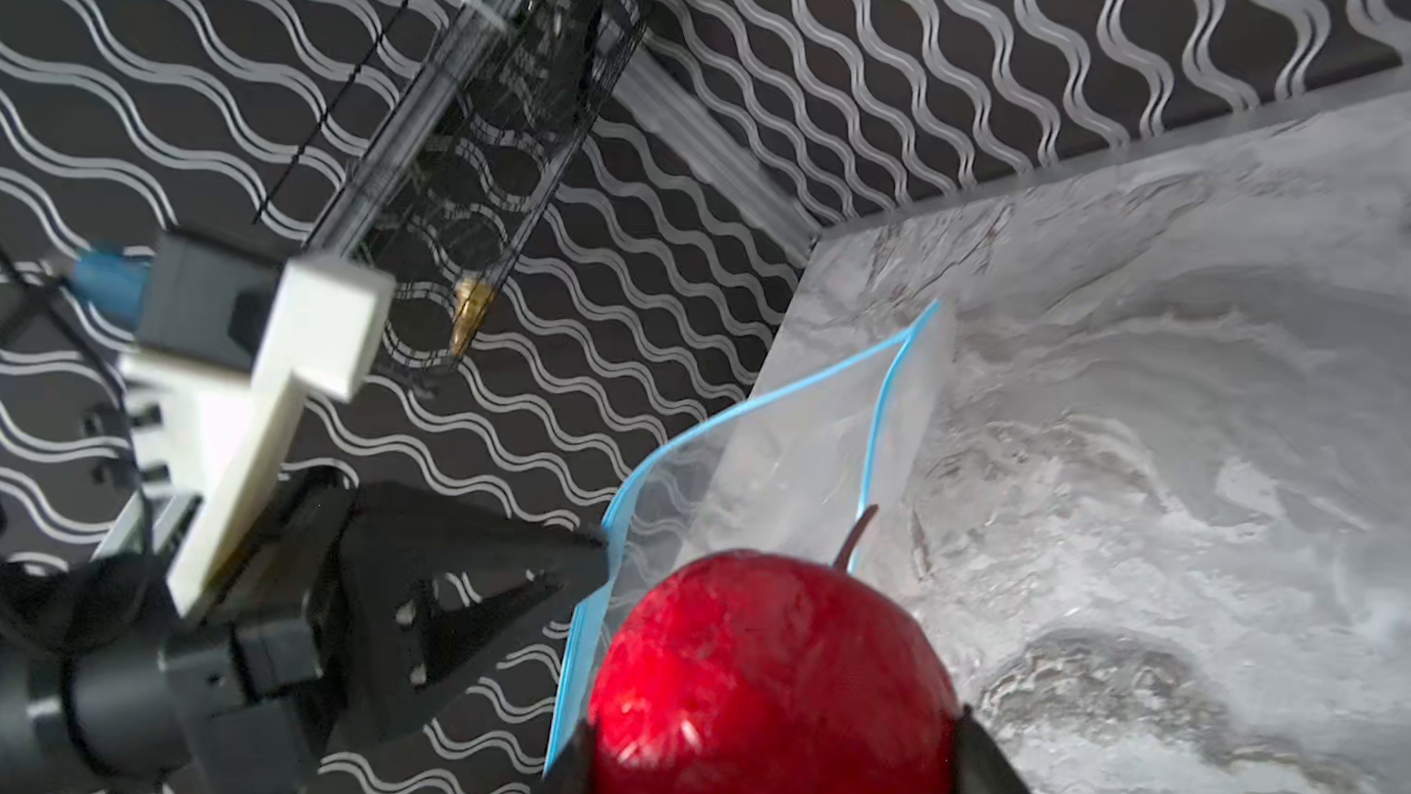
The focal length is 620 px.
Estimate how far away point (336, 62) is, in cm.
51.4
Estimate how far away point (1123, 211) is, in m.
0.425
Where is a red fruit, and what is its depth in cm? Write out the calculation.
Location: (774, 707)
Endpoints: (597, 753), (951, 774)
Size in pixels = √((951 − 597)² + (774 − 753)²) = 355 px
Real size ≈ 4.8 cm
Distance from the camera = focal length × real size / size in pixels = 620 × 4.8 / 355 = 8.4 cm
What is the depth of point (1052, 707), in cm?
31.6
